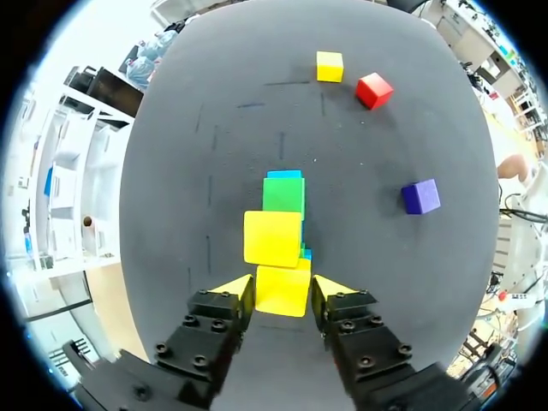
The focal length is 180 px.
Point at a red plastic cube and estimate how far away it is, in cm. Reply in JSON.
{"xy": [373, 92], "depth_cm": 14.3}
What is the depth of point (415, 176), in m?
0.163
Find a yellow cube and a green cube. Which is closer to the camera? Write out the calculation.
Yellow cube: pixel (330, 64), depth ≈ 15.0 cm
Green cube: pixel (282, 193), depth ≈ 12.6 cm
Comparison: 12.6 < 15.0
Closer to the camera: green cube
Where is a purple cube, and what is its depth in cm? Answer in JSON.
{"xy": [421, 199], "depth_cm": 13.5}
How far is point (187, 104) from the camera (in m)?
0.211
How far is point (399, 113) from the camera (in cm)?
16.7
